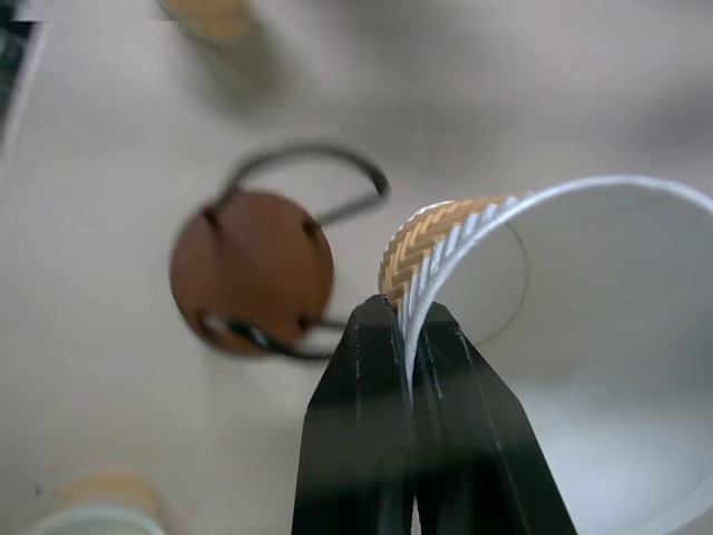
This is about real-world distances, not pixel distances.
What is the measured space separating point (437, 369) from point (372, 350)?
10 mm

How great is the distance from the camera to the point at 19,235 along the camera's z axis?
0.23 metres

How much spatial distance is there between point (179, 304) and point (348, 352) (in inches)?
8.25

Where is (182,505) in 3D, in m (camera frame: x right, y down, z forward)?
(-0.099, 0.140, 0.256)

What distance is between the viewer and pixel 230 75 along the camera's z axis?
286 mm

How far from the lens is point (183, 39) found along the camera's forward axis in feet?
0.90

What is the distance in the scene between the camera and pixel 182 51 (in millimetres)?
273

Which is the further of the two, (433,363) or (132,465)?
(132,465)

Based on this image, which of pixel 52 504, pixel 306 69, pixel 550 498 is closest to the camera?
pixel 550 498

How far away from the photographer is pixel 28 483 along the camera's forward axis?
22.5 cm

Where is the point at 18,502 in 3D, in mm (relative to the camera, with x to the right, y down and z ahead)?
(-170, 120, 223)

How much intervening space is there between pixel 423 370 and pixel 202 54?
0.923 ft

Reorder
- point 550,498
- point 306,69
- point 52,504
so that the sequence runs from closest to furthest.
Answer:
point 550,498 < point 52,504 < point 306,69

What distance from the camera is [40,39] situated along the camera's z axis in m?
0.24

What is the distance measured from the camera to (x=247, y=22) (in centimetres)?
29.5

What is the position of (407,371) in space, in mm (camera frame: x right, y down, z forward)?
(9, 17, 70)

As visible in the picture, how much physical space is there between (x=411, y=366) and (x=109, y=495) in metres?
0.25

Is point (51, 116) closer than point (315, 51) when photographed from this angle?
Yes

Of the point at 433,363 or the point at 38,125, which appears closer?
the point at 433,363

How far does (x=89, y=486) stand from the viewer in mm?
236

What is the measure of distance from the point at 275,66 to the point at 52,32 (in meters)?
0.13

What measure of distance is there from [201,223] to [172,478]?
150 millimetres

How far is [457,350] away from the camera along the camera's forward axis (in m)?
0.07
